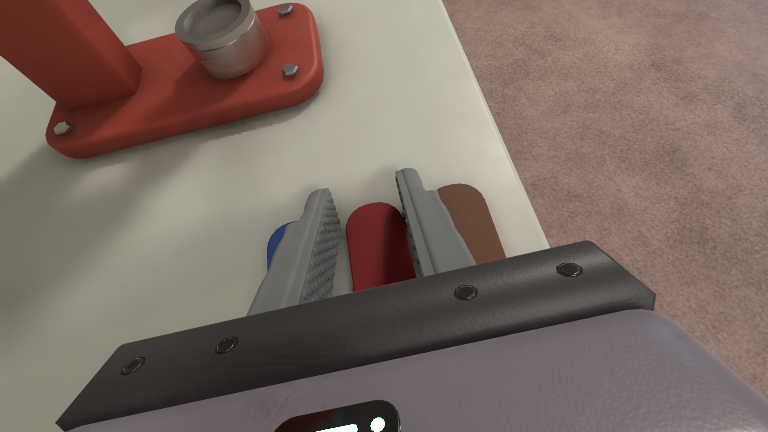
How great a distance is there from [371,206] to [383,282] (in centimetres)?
4.4

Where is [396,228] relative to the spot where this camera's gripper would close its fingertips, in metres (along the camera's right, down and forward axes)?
(0.016, 0.016, -0.004)

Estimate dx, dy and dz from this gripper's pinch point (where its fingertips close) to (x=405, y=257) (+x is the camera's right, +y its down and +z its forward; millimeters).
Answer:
(20, 30, -12)

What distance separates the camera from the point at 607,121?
1213 millimetres

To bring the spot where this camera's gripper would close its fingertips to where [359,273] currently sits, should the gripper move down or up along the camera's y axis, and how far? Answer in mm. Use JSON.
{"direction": "down", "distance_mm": 38}

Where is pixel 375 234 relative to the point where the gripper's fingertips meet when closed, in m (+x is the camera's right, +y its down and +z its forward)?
(0.005, 0.019, -0.004)

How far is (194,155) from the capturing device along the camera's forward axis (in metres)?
0.232

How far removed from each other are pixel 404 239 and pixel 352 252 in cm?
2.8

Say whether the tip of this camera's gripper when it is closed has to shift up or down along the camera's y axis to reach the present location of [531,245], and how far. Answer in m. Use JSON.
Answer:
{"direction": "down", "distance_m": 0.024}

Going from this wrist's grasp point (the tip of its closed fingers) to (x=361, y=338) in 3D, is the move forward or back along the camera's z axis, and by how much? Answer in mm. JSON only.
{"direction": "back", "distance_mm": 122}

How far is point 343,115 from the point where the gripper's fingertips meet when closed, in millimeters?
74

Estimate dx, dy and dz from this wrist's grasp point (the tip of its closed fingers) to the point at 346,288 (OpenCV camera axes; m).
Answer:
(-0.010, 0.046, -0.010)

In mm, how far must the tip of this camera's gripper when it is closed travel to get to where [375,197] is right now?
12

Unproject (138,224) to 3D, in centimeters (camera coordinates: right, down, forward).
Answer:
(-15.4, 0.5, 21.3)

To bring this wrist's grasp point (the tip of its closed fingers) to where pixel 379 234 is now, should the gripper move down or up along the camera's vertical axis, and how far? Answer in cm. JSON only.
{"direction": "down", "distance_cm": 1.9}

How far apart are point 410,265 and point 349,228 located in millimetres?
40

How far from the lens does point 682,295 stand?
93.7 centimetres

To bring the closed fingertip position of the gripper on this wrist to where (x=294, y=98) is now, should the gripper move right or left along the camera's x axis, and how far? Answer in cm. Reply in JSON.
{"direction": "left", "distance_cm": 5.1}

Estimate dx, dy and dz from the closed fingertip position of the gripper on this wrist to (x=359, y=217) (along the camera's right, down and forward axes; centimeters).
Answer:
(-0.4, 1.0, 0.2)

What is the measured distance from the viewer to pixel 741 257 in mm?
956
